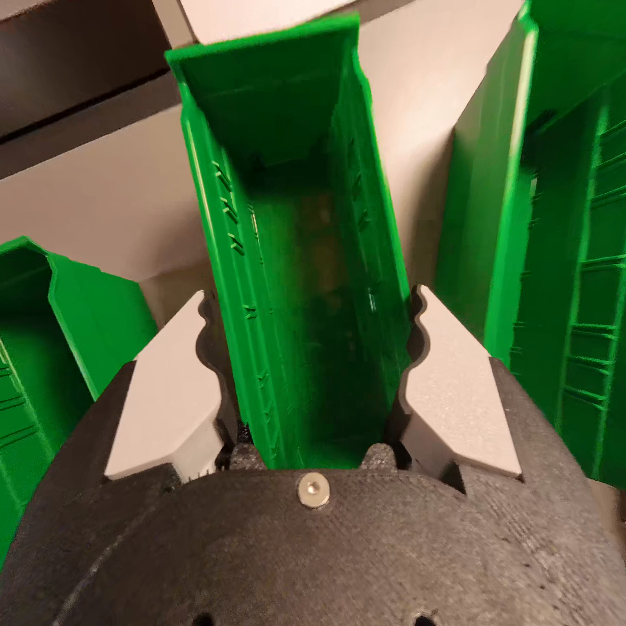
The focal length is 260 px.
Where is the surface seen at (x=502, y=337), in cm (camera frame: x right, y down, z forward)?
(17.7, 2.3, 24.5)

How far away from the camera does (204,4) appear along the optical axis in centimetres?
23.6

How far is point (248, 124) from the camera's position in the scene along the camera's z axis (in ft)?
0.58

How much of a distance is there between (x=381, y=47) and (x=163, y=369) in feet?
1.06

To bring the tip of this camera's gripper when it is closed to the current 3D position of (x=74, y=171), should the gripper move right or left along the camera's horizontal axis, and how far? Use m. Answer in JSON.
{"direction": "left", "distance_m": 0.220}

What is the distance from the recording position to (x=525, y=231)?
0.24 meters

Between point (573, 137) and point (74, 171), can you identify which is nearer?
point (573, 137)

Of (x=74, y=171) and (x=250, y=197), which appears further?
(x=74, y=171)

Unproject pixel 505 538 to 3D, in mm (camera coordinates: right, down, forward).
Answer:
(33, 38, 45)

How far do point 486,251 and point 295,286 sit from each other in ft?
0.45

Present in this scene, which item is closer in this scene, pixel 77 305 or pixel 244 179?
pixel 77 305

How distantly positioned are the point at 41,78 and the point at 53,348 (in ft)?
0.81

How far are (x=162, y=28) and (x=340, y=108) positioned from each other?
0.699ft

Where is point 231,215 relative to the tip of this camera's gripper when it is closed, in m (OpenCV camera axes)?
(-0.050, -0.044, 0.008)

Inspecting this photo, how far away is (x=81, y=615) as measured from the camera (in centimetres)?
3.7

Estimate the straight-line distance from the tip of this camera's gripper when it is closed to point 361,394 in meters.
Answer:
0.12

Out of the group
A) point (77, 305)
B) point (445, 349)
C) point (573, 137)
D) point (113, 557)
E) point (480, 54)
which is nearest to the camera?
point (113, 557)

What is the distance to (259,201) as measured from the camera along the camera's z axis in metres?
0.22

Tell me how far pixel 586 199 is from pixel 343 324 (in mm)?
201

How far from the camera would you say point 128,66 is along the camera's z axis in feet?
0.79

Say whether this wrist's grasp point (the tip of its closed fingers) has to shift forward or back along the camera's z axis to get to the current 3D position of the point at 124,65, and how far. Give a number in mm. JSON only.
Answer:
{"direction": "forward", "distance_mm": 88}

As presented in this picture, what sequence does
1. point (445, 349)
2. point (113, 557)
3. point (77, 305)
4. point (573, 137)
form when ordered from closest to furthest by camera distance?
point (113, 557)
point (445, 349)
point (77, 305)
point (573, 137)

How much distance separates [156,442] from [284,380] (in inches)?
6.11

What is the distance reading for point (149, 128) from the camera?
0.24 meters

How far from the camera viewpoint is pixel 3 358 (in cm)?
19.2

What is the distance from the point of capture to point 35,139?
242 millimetres

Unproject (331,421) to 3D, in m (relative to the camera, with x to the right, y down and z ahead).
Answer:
(0.016, 0.094, 0.228)
